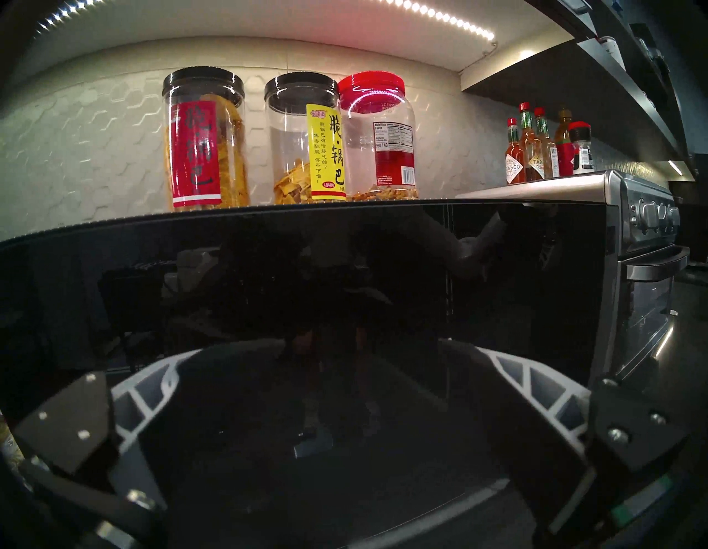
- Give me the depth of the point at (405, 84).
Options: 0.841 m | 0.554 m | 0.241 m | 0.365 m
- 0.554 m
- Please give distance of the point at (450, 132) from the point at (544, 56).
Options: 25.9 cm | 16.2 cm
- 25.9 cm
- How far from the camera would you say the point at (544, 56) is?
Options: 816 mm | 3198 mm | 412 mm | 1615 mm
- 412 mm
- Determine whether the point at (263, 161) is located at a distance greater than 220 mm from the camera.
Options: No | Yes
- Yes
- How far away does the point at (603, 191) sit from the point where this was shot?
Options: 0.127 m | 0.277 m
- 0.277 m
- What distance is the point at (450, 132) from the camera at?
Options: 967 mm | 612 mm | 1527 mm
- 612 mm
